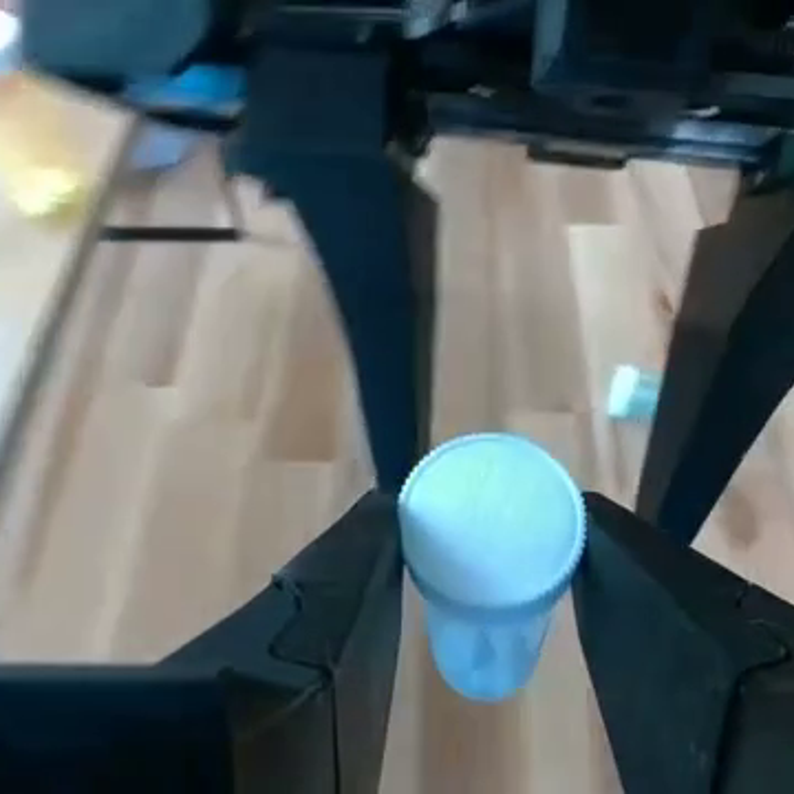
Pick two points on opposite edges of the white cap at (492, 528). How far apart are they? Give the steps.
Physical span ~ 2.4 cm
Endpoints: (492, 435), (492, 607)
Span in pixels = 607 - 435 = 172 px
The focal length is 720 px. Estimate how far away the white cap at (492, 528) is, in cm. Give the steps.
Distance from the camera = focal length * physical span / span in pixels = 720 * 2.4 / 172 = 10.0 cm
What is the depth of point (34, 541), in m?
0.333
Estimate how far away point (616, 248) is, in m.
0.442
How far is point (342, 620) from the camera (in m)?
0.066
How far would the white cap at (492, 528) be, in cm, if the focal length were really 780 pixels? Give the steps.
Distance from the camera = focal length * physical span / span in pixels = 780 * 2.4 / 172 = 10.9 cm
